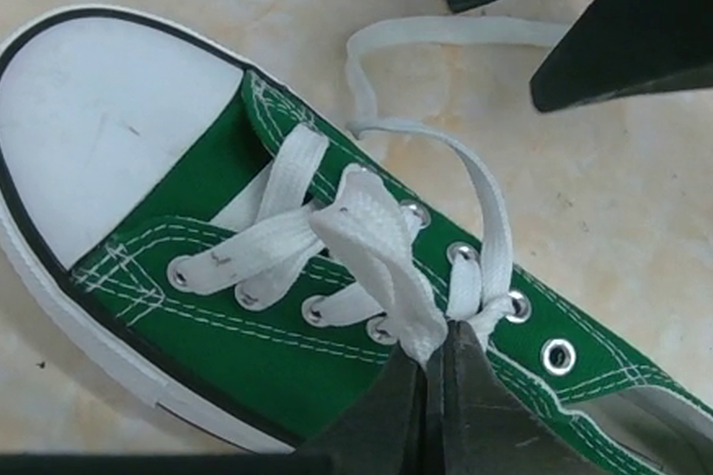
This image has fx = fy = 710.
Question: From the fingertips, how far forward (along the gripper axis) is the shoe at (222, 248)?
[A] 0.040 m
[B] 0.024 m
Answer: [B] 0.024 m

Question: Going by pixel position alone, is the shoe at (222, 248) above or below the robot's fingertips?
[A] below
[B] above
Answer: [B] above

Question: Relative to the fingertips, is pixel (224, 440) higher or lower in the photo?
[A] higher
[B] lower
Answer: [B] lower

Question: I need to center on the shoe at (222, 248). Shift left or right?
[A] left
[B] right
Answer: [A] left

